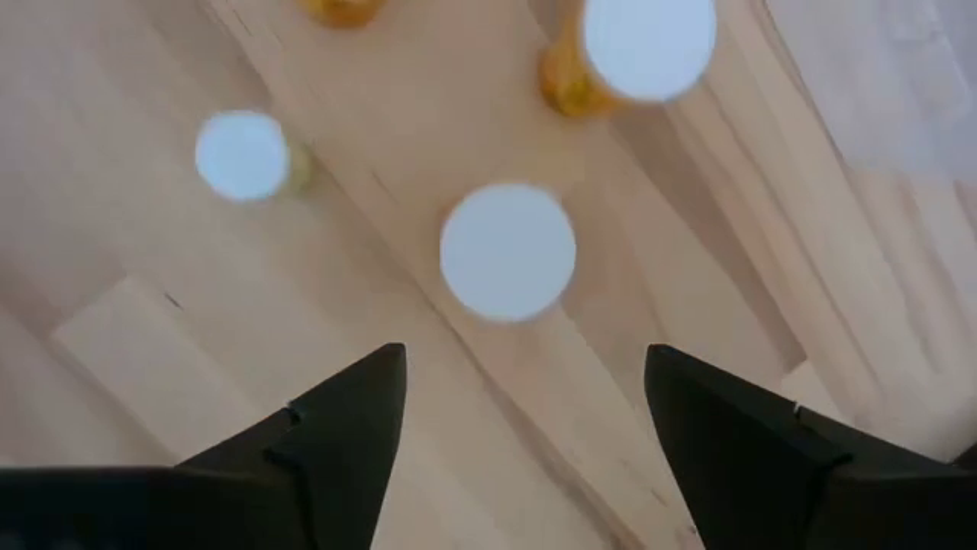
In this camera frame, the fingers aim at the white cap seen at 507,234 once they move up.
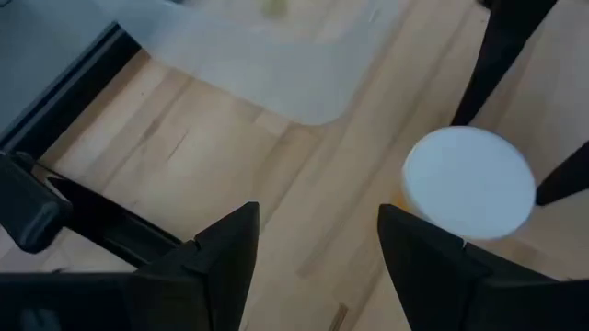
In this camera frame, the fingers aim at the white cap seen at 469,187 once they move up.
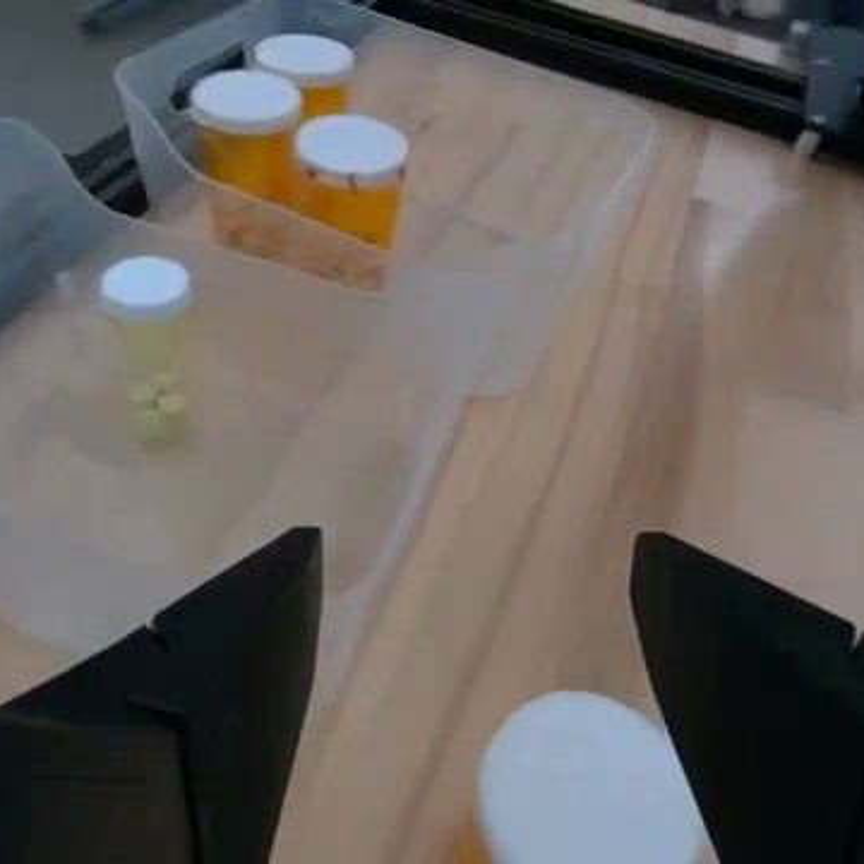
In this camera frame, the fingers aim at the white cap seen at 248,104 once they move up.
